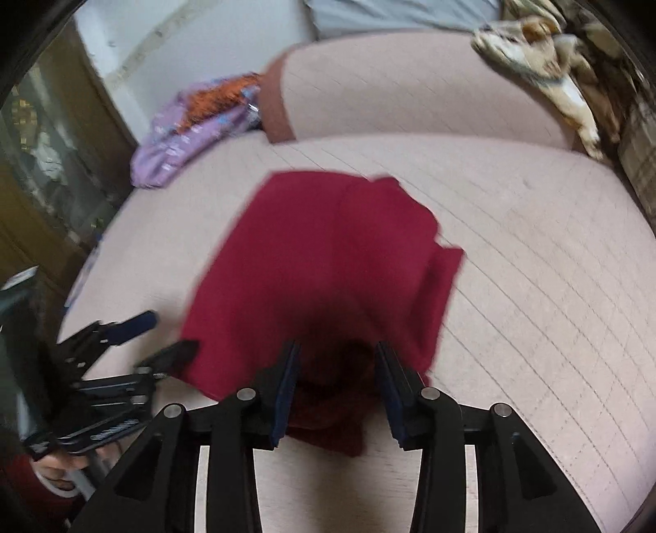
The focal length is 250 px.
* **farther object (pixel (434, 171) | pixel (215, 415)):** pixel (434, 171)
* **nearer item, pixel (381, 202) vs pixel (504, 418):** pixel (504, 418)
* **pixel (262, 82) camera distance (millimetres):** 448
* **Distance (pixel (262, 82), pixel (278, 234)) (millimetres):** 509
* **pixel (278, 234) distance to camera (millimetres):** 212
* **camera range to pixel (415, 214) (millimetres):** 203
